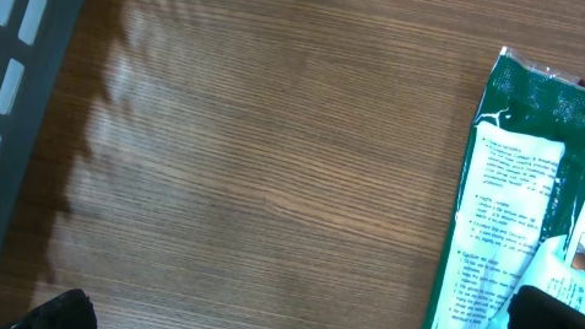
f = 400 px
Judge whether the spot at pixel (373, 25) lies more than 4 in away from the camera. yep
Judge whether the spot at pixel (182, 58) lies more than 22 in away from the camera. nope
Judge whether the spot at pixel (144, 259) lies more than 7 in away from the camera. yep
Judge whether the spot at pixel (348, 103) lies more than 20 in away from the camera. nope
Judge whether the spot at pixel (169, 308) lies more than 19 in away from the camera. nope
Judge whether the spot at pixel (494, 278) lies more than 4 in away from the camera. yep
